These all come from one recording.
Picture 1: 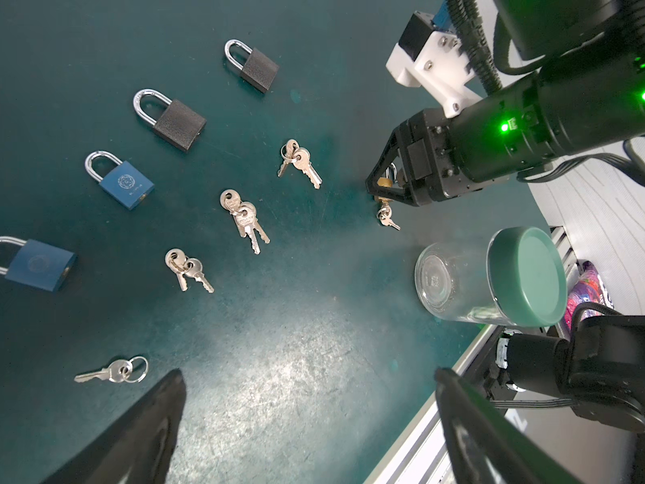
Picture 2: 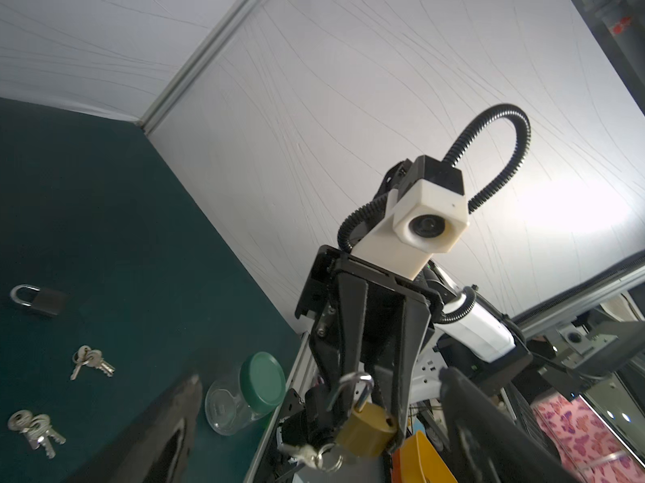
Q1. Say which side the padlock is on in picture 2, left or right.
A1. left

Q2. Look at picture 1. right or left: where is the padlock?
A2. left

